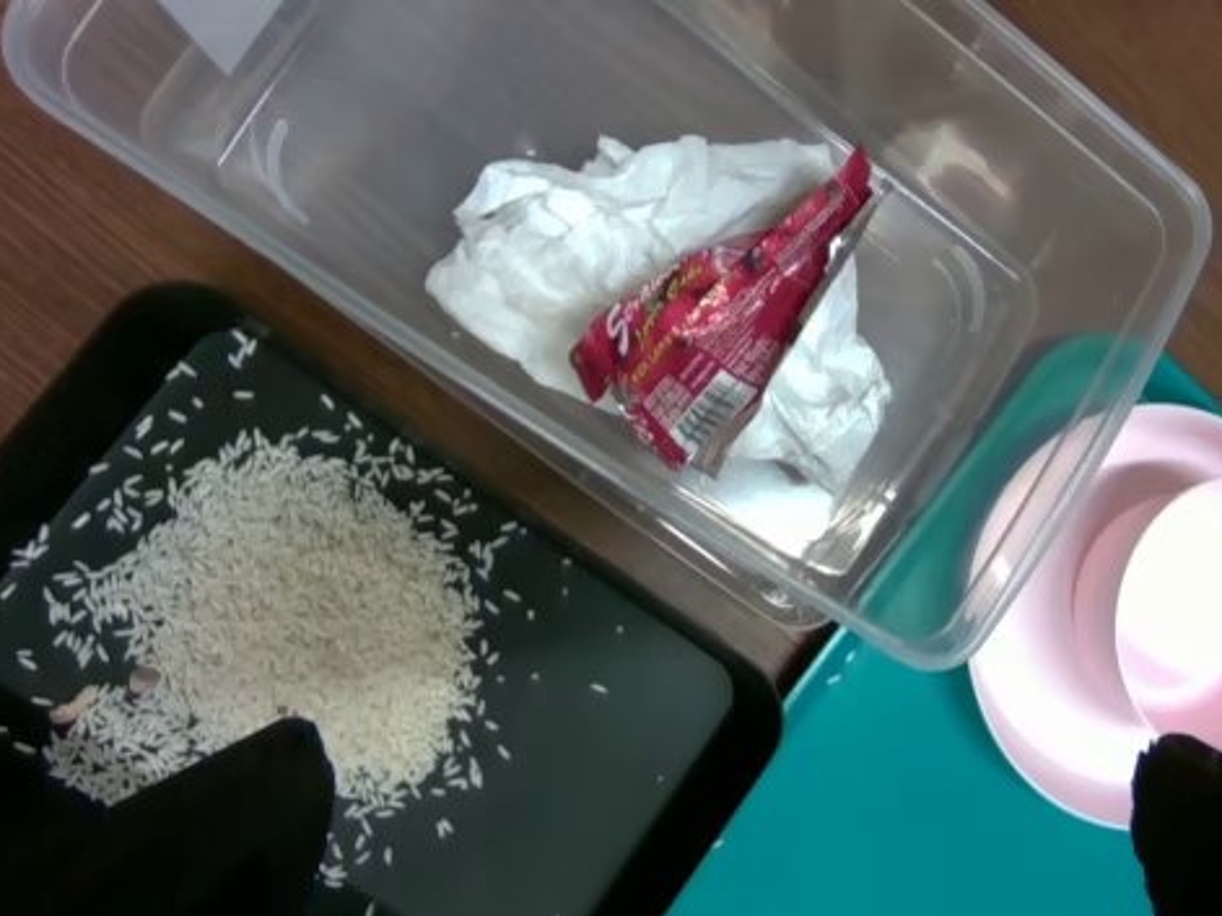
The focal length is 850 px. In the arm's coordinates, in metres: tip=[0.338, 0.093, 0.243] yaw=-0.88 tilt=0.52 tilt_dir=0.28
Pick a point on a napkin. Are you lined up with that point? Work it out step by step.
Napkin: at (556, 237)
Spot straight below the gripper: (594, 564)
Offset right in the picture ≈ -0.018 m
Offset up in the picture ≈ 0.120 m
Picture right, in the arm's axes = (cos(yaw), sin(yaw)) = (cos(-0.88), sin(-0.88)) = (0.637, -0.771)
Picture up, in the arm's axes = (-sin(yaw), cos(yaw)) = (0.771, 0.637)
Move = offset right × picture right + offset up × picture up = -0.018 × (0.637, -0.771) + 0.120 × (0.771, 0.637) = (0.081, 0.090) m
Goal = tip + move = (0.338, 0.093) + (0.081, 0.090) = (0.419, 0.183) m
Distance to move = √(0.081² + 0.090²) = 0.121 m
Lined up (within 0.02 m)? 0.121 ≥ 0.02, so no
